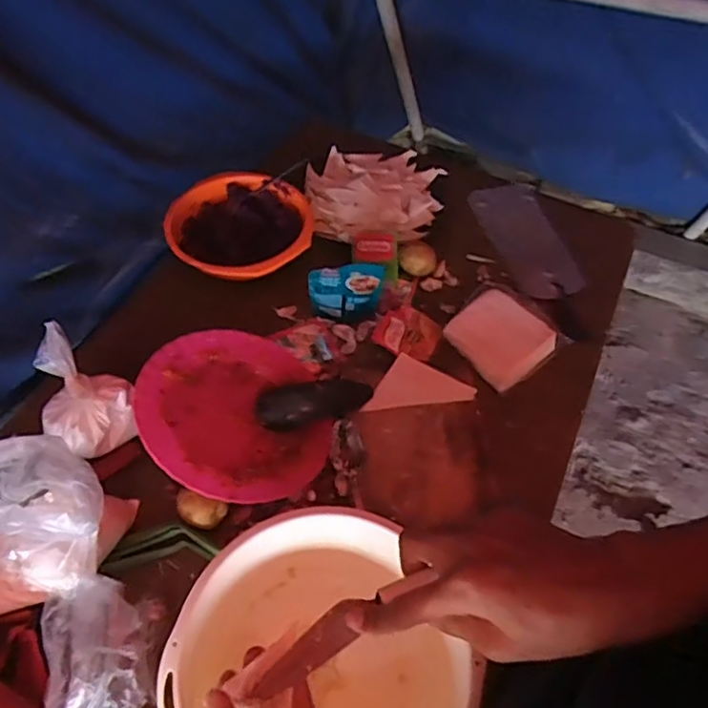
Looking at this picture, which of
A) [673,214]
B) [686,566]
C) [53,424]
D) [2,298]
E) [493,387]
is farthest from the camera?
[673,214]

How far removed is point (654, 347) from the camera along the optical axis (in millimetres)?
1873

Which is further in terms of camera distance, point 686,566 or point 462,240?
point 462,240

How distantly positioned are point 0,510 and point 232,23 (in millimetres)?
1033

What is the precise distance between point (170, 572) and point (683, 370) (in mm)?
1671

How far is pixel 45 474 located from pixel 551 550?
435 millimetres

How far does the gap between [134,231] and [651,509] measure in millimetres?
1355

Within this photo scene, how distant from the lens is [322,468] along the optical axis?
27.08 inches

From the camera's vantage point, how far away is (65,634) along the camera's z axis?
1.706ft

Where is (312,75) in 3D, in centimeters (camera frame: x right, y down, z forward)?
(-9.8, -65.6, 145.0)

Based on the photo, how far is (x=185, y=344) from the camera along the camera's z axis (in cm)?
71.4

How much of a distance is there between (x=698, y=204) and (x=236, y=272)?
5.143 feet

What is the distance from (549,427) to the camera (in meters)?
0.754

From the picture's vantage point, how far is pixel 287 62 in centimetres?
136.0

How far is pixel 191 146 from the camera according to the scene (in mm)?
1246

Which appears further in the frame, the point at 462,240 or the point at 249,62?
the point at 249,62

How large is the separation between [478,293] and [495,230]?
156mm

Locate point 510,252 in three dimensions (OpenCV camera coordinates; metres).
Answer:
(0.233, -0.152, 0.919)

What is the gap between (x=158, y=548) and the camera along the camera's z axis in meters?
0.635

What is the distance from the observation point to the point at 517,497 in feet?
2.068

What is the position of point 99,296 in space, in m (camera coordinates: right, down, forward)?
(-0.466, -0.106, 1.125)

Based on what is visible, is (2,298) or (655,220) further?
(655,220)

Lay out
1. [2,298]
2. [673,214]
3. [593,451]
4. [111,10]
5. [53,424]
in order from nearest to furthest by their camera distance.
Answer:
[53,424] < [2,298] < [111,10] < [593,451] < [673,214]
